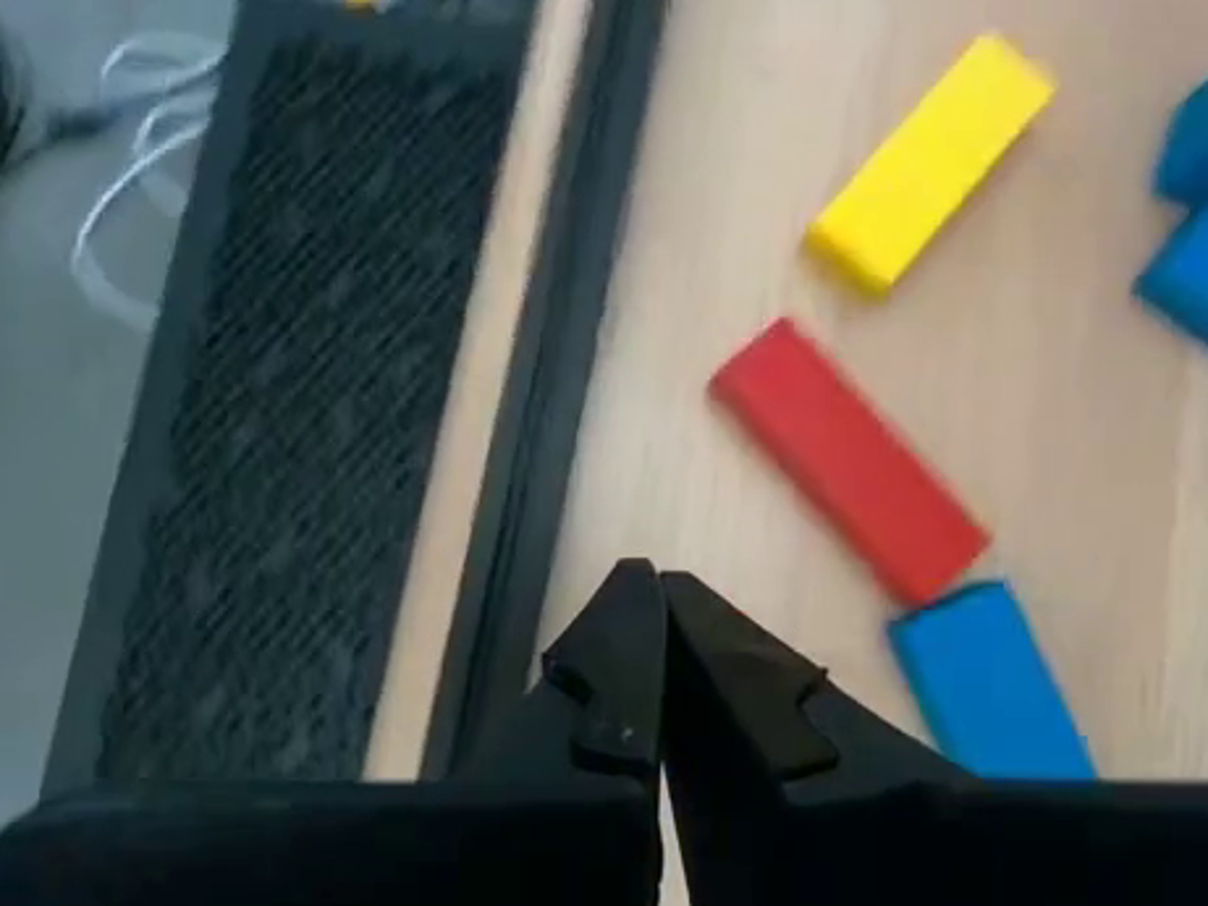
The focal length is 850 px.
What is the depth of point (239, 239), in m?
0.51
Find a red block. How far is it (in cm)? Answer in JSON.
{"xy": [847, 464], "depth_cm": 20.6}
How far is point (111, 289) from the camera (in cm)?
109.8
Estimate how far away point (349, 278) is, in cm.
50.7
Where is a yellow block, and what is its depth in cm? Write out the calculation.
Position in the image: (931, 161)
Endpoints: (892, 130), (967, 195)
Span in pixels = sqrt((967 - 892)**2 + (195 - 130)**2) = 99 px
Real span ~ 2.6 cm
Depth = focal length * real span / span in pixels = 850 * 2.6 / 99 = 22.3 cm
